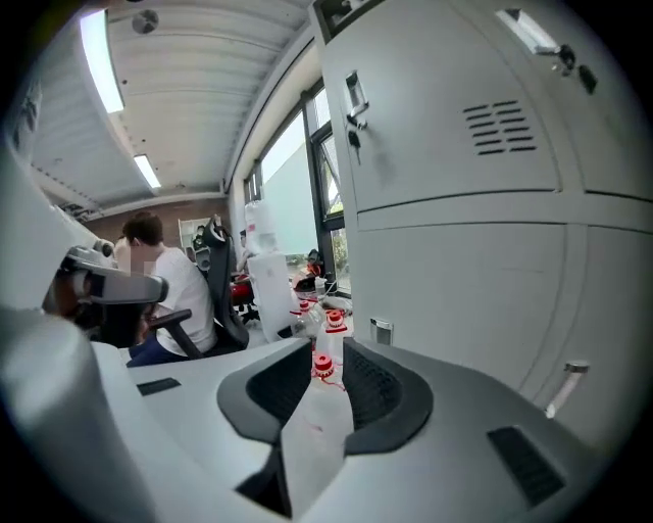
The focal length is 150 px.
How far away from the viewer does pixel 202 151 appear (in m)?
2.009

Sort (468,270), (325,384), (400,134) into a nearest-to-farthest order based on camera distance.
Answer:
(468,270), (400,134), (325,384)

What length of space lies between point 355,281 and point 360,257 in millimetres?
46

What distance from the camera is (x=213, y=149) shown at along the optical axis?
2.099 m

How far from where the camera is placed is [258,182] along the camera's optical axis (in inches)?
103.59

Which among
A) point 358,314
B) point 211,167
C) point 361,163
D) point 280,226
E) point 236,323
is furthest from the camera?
point 211,167

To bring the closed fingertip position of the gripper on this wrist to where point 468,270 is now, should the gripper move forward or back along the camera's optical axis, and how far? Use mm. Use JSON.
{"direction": "forward", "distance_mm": 30}

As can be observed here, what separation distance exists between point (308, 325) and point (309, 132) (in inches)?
67.52

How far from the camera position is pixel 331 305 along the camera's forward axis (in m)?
1.136

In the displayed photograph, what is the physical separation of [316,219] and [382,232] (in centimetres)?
122.7

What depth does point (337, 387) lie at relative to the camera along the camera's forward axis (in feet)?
1.425

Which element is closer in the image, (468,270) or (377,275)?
(468,270)

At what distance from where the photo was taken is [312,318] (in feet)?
3.384

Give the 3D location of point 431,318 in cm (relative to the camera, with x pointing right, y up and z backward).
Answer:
(13.9, -7.4, -18.0)

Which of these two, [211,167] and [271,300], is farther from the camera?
[211,167]

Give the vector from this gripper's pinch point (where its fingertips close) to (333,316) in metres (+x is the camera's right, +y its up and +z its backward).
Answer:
(0.035, -0.228, -0.694)

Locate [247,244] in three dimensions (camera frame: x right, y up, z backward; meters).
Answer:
(-0.703, 0.166, -1.253)

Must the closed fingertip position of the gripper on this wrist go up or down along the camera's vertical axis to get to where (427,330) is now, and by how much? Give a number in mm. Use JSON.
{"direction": "down", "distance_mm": 41}

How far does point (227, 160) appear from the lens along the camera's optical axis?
102.95 inches

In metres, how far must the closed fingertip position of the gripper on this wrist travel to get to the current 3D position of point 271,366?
0.046

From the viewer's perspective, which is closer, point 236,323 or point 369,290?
point 369,290

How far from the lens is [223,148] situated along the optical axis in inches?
86.19

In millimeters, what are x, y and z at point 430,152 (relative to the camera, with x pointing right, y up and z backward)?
(121, 131, -140)

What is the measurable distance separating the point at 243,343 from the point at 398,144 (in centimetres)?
108.5

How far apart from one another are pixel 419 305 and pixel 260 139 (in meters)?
2.865

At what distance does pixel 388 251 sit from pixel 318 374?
0.500 metres

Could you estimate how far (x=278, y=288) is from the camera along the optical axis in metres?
1.289
